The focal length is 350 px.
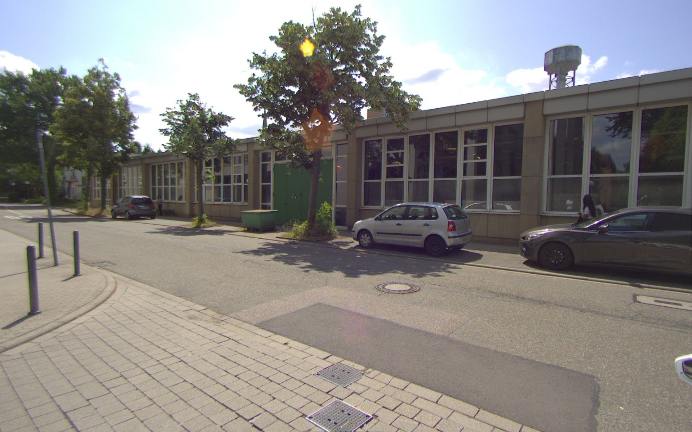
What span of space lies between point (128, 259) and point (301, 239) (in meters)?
5.53

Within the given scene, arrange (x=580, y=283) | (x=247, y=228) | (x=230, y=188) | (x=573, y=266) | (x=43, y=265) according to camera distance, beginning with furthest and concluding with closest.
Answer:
(x=230, y=188), (x=247, y=228), (x=573, y=266), (x=43, y=265), (x=580, y=283)

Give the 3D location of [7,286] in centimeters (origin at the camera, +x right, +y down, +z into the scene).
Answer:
(-548, 104, 570)

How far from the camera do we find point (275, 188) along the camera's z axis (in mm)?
20489

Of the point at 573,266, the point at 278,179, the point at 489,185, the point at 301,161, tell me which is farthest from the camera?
the point at 278,179

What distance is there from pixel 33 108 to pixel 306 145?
167 feet

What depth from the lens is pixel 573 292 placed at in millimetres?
6123

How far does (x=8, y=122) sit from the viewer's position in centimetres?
4530

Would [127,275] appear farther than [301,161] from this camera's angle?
No

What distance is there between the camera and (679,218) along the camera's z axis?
275 inches

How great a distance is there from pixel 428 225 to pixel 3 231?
15.7 m

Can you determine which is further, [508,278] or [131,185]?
[131,185]

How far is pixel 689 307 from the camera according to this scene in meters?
5.28

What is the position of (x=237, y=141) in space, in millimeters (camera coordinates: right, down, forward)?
(-6075, -4057, 19410)

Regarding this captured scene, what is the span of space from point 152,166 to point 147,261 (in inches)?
993

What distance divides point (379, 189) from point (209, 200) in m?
14.2

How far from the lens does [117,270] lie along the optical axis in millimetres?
7294

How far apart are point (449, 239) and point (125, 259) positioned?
27.0 ft

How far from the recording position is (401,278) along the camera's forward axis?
22.5ft

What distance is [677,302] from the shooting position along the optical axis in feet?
18.5

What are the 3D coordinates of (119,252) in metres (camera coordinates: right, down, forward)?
(-6.14, 0.88, 9.51)

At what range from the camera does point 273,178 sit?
2053 cm

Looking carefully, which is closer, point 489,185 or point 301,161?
point 489,185
